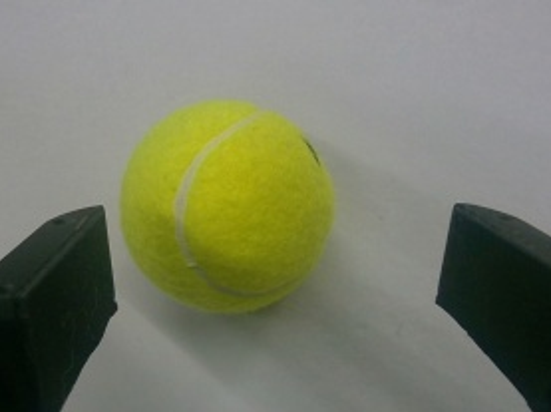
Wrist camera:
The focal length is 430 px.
The yellow-green tennis ball at (227,194): how wide, in meters? No need to be exact. -> 0.06 metres
The yellow-green tennis ball at (227,194) — depth, in meters? No need to be exact. -> 0.11 metres
